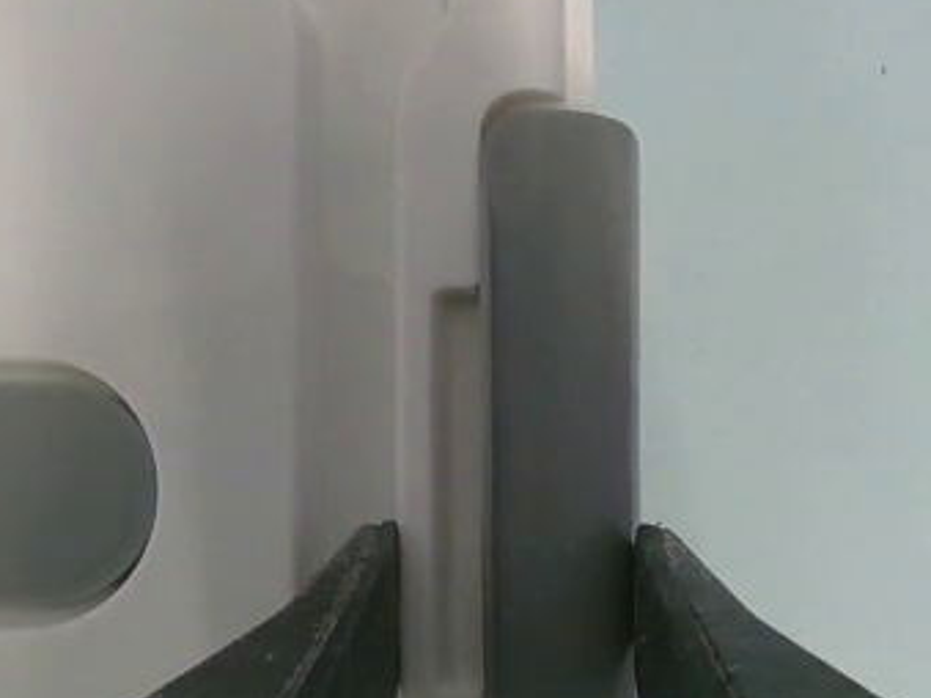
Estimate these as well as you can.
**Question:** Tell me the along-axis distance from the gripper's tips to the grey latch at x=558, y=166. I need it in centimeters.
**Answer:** 4.4 cm

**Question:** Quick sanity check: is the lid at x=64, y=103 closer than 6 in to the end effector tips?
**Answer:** yes

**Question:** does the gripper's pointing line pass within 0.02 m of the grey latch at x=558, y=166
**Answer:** no

